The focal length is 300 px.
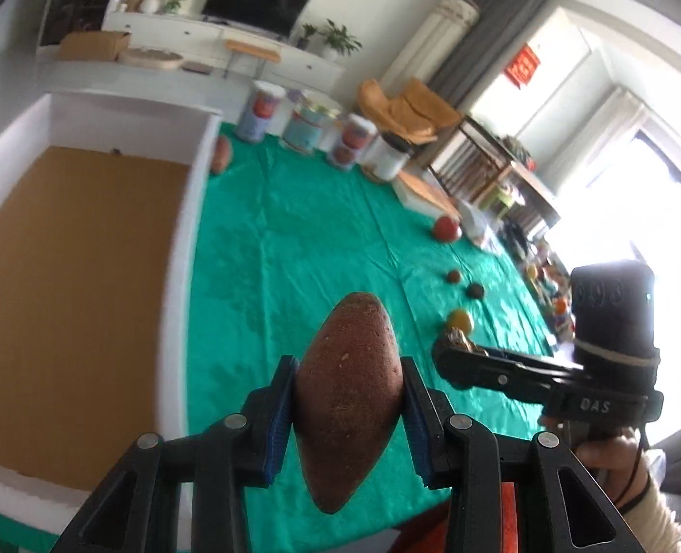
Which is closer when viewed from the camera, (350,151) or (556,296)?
(350,151)

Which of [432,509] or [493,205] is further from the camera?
[493,205]

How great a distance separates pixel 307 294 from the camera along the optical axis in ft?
1.26

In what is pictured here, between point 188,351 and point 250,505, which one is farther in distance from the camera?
point 188,351

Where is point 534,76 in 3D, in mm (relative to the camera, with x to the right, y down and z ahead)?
(1839, -1942, 1956)

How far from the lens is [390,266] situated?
1.699ft

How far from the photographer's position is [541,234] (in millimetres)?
2839

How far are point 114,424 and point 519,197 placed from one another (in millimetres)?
2644

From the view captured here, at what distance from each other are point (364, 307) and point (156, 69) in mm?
2632

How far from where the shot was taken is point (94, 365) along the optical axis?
0.19 m

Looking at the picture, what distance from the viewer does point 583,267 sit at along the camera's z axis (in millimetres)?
177

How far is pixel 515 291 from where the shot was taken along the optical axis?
77.7 centimetres

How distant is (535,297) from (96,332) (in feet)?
4.01

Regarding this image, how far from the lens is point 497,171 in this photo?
196.4cm

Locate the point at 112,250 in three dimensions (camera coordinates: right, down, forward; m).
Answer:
(-0.254, -0.032, 0.266)

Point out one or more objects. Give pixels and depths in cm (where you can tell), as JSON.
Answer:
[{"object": "white box", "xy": [184, 266], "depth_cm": 20.2}, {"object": "green table", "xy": [301, 257], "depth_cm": 41.9}, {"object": "brown cardboard floor", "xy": [57, 276]}, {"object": "reddish-brown sweet potato", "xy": [350, 403], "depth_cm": 9.2}]

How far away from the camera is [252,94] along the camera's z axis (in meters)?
0.47

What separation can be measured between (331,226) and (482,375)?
1.280 feet
